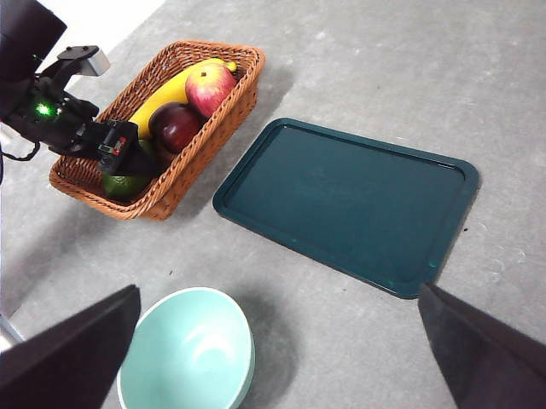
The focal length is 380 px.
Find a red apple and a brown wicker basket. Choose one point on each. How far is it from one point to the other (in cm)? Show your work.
Red apple: at (209, 84), depth: about 49.8 cm
Brown wicker basket: at (77, 176), depth: about 53.2 cm
Difference across the image: about 22.1 cm
Depth difference = 53.2 - 49.8 = 3.4 cm
Total distance = sqrt(difference across the image^2 + depth difference^2) = sqrt(22.1^2 + 3.4^2) = 22.4 cm
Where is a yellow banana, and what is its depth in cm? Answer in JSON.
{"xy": [171, 91], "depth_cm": 55.6}
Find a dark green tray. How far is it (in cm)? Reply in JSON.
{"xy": [374, 209], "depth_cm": 40.6}
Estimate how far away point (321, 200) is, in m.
0.432
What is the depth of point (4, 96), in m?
0.352
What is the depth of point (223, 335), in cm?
37.7
